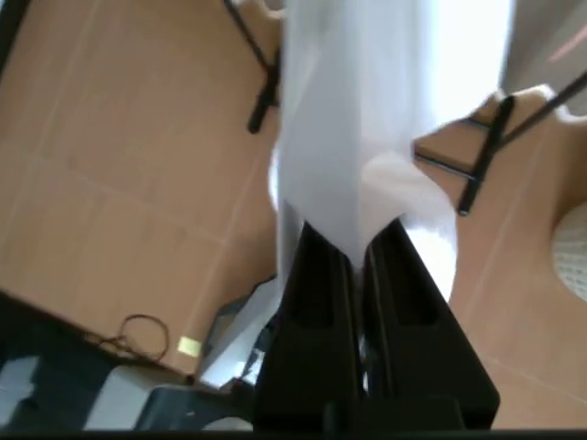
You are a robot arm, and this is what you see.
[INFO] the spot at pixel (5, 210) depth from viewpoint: 160 cm
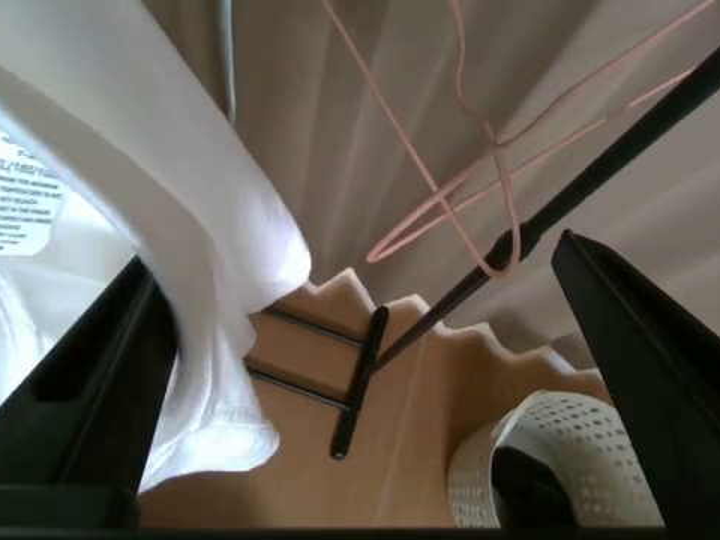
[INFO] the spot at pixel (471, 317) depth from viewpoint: 123 cm
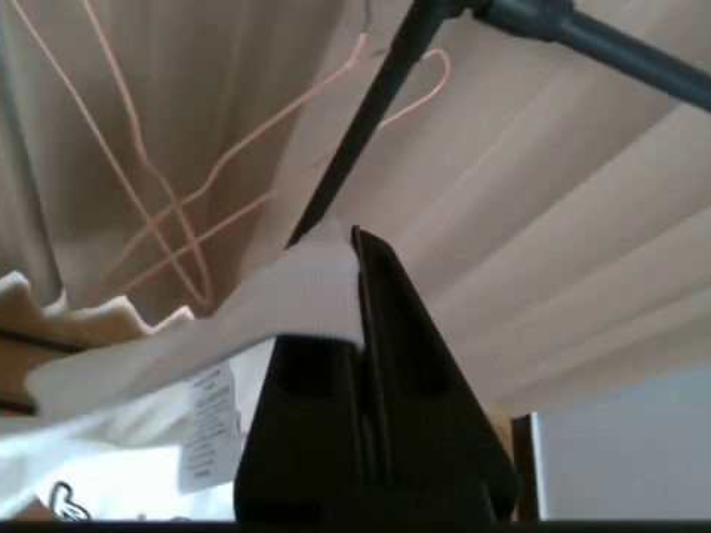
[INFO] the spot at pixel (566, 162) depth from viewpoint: 67 cm
